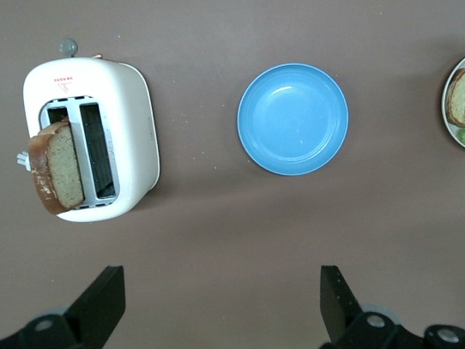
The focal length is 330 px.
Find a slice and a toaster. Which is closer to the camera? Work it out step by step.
Slice: at (51, 152), depth ≈ 38.5 cm
Toaster: at (103, 96), depth ≈ 43.3 cm
Depths: 38.5 < 43.3
Answer: slice
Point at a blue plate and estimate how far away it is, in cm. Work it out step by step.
Position in the image: (292, 111)
Edge pixels: (292, 63), (292, 175)
Apparent size = 175 - 63 = 112 px
Physical size ≈ 20.0 cm
Distance = focal length · physical size / apparent size = 330 · 20.0 / 112 = 58.9 cm
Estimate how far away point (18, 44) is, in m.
0.568
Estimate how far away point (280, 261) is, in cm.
65.5
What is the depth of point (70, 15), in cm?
56.6
